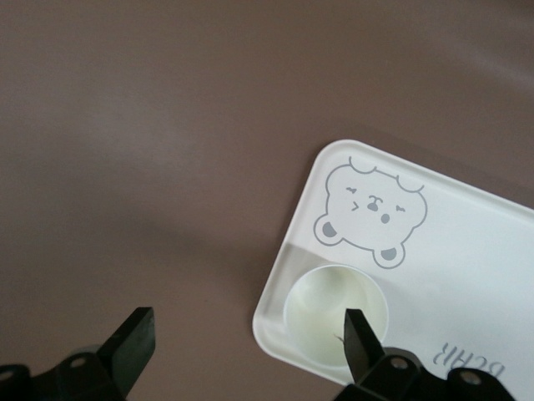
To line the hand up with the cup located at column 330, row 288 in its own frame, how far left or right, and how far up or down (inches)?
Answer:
The gripper should go 2.7 inches right and 1.3 inches down.
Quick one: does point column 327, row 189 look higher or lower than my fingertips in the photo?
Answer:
Point column 327, row 189 is higher in the photo.
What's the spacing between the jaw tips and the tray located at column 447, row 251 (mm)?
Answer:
236 millimetres away.
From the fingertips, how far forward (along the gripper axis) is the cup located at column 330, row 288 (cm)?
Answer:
Approx. 14.9 centimetres.
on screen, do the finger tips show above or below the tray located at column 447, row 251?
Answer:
In the image, the finger tips are below the tray located at column 447, row 251.
